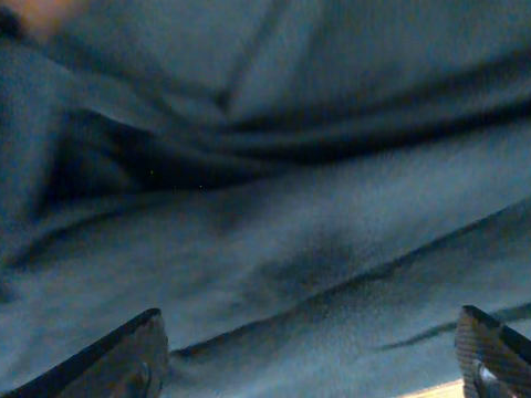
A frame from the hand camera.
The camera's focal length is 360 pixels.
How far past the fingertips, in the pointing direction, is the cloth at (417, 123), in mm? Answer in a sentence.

The axial distance from the jaws to the cloth at (417, 123) is 71 mm.

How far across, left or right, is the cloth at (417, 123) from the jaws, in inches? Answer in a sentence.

Measured left/right from the fingertips, the cloth at (417, 123) sits 1.6 in right.

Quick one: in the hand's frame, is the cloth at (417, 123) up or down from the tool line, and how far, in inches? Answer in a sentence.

The up/down offset of the cloth at (417, 123) from the tool axis, in the tool frame, is 1.4 in up.

